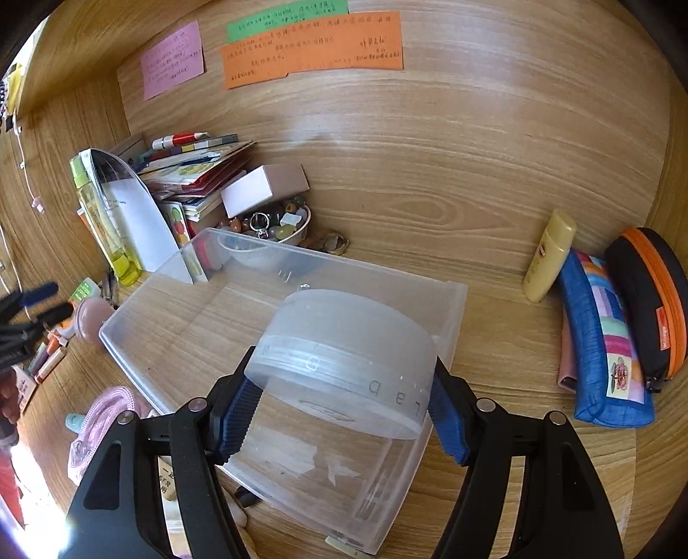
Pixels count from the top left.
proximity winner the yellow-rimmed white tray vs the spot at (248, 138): Not in the image
the frosted round jar depth value: 7.3 centimetres
